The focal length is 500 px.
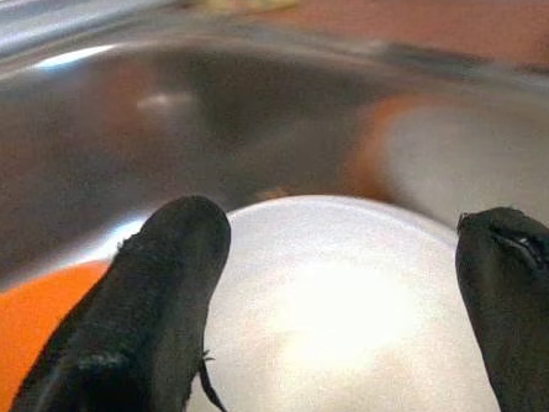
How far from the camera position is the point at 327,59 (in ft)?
0.939

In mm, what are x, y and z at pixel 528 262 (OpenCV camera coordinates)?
(38, 8, 73)

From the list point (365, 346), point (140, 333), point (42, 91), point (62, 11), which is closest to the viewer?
point (140, 333)

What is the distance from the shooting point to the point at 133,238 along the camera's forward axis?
8.2cm

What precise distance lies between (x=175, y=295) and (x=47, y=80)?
30.9 centimetres

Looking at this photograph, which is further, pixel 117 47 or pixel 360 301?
pixel 117 47

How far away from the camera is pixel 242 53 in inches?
12.72

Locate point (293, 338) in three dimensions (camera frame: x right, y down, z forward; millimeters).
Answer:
(9, 68, 256)

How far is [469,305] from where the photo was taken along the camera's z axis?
91 mm

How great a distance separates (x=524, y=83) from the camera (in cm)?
21.6

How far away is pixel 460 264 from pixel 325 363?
16.4cm

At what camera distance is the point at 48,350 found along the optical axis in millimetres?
63

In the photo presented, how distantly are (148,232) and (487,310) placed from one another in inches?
2.30

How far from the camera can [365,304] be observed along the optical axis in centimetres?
25.7

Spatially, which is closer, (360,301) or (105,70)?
(360,301)

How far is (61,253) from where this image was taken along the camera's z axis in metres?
0.364

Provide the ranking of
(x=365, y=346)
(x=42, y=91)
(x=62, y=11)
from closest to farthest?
(x=365, y=346), (x=42, y=91), (x=62, y=11)

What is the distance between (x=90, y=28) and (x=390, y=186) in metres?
0.270

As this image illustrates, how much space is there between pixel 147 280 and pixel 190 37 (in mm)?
316

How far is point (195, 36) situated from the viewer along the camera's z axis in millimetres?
356

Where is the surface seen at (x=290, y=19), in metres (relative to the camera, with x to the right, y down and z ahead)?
(0.012, -0.147, 0.389)
